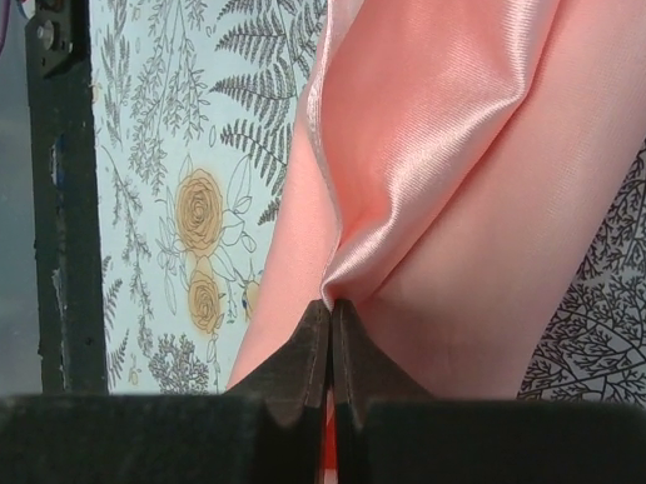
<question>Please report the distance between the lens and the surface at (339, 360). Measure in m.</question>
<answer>around 0.096 metres</answer>
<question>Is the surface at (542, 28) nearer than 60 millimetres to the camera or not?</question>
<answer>no</answer>
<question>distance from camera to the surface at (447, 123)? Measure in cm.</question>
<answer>around 11.9 centimetres</answer>
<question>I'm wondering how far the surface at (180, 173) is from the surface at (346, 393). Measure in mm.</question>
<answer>around 185 millimetres</answer>
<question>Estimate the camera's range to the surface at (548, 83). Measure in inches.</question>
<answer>around 4.2 inches</answer>
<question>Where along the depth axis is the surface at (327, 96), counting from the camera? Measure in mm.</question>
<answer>around 135 millimetres</answer>
